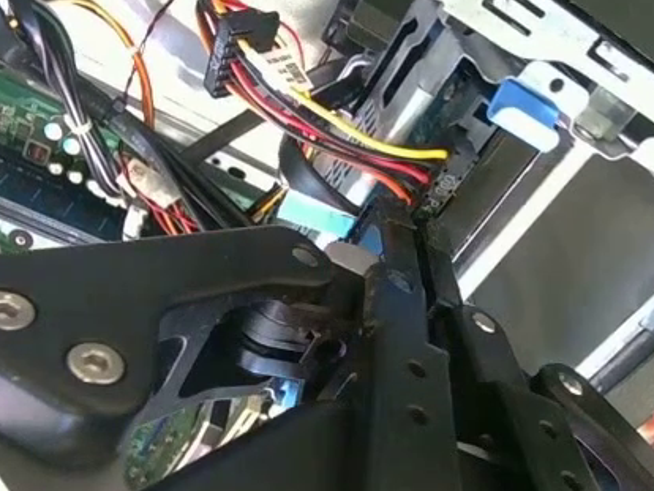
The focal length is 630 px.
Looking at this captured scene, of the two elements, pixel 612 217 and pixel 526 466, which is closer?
pixel 526 466

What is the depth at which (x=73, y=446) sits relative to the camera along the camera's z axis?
0.223 feet

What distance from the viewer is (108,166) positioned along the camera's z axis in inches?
9.79

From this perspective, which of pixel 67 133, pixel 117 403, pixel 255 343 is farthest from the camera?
pixel 67 133

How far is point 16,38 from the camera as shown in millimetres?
186

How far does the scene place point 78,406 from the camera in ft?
0.218

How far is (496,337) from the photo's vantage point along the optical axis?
0.389ft

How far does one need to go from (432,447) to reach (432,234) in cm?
8.3

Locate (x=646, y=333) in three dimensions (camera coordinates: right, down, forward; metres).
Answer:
(0.086, 0.024, 0.162)

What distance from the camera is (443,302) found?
128 mm

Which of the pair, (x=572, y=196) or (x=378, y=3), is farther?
(x=572, y=196)

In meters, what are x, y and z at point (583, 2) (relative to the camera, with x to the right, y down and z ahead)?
(0.047, -0.044, 0.114)

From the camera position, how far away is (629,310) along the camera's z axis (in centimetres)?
16.8

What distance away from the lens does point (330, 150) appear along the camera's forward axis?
0.159 metres

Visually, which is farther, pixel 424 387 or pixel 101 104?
pixel 101 104

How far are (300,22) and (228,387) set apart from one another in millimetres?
212

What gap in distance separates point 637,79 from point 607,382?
0.278 feet

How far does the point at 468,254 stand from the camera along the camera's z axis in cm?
16.8

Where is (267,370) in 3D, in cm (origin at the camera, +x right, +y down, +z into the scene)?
(-1.1, 2.3, 11.4)

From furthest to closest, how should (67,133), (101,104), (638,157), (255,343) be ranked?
(67,133) > (101,104) > (638,157) > (255,343)

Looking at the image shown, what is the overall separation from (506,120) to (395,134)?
29mm

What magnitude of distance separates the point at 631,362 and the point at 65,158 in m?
0.255

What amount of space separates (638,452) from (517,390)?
2.4cm
